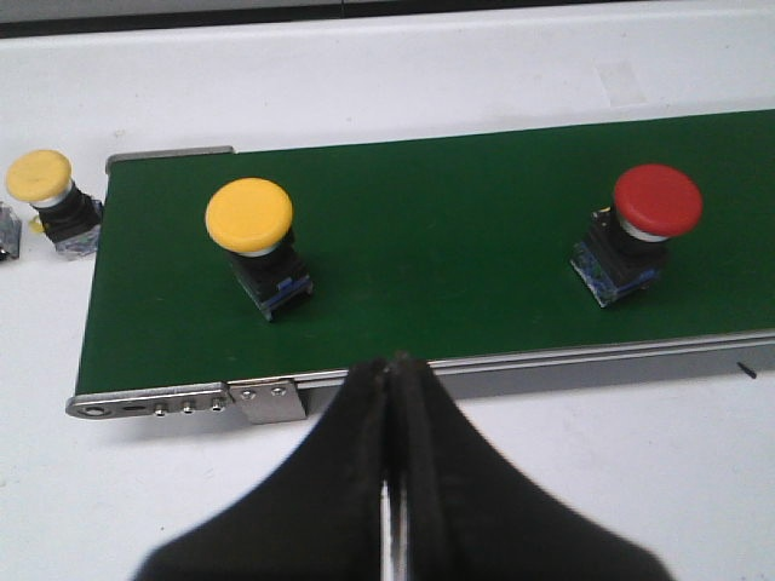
If a caption for this image read 'the yellow button at pixel (x=248, y=214) is on the left, the red button at pixel (x=658, y=199) is on the right', would the caption contain an error?
Answer:
no
Suppose I rotate this shot 90° counterclockwise to make it portrait. Will the red button at pixel (x=658, y=199) sit lower or higher in the frame than the yellow button at pixel (x=248, y=214)?
Answer:
higher
